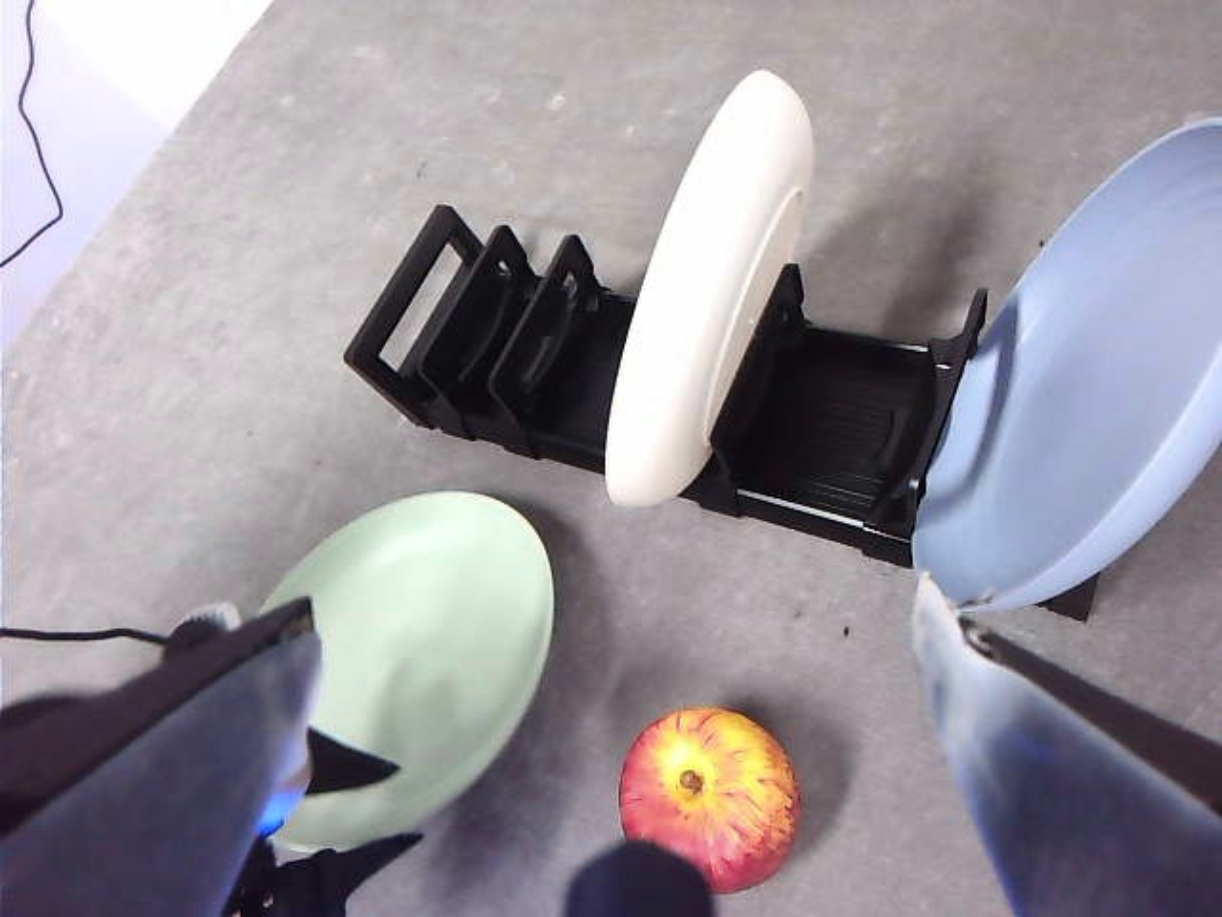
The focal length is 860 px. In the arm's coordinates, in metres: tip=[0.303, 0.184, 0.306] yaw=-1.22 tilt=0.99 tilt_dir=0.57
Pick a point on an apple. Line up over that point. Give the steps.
Apple: at (711, 791)
Spot straight below the gripper: (830, 877)
Error right in the picture ≈ -0.036 m
Error up in the picture ≈ 0.024 m
Picture right, in the arm's axes = (cos(yaw), sin(yaw)) = (cos(-1.22), sin(-1.22)) = (0.344, -0.939)
Picture up, in the arm's axes = (-sin(yaw), cos(yaw)) = (0.939, 0.344)
Move = error right · picture right + error up · picture up = -0.036 · (0.344, -0.939) + 0.024 · (0.939, 0.344) = (0.010, 0.042) m
Target = tip + move = (0.303, 0.184) + (0.010, 0.042) = (0.313, 0.226) m
Distance to move = √(0.010² + 0.042²) = 0.043 m
Lined up before the move (within 0.02 m)? 0.043 ≥ 0.02, so no
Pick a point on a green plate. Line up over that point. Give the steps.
Green plate: at (430, 591)
Spot straight below the gripper: (830, 877)
Error right in the picture ≈ -0.210 m
Error up in the picture ≈ 0.156 m
Picture right, in the arm's axes = (cos(yaw), sin(yaw)) = (cos(-1.22), sin(-1.22)) = (0.344, -0.939)
Picture up, in the arm's axes = (-sin(yaw), cos(yaw)) = (0.939, 0.344)
Move = error right · picture right + error up · picture up = -0.210 · (0.344, -0.939) + 0.156 · (0.939, 0.344) = (0.074, 0.251) m
Target = tip + move = (0.303, 0.184) + (0.074, 0.251) = (0.377, 0.435) m
Distance to move = √(0.074² + 0.251²) = 0.262 m
Lined up before the move (within 0.02 m)? 0.262 ≥ 0.02, so no
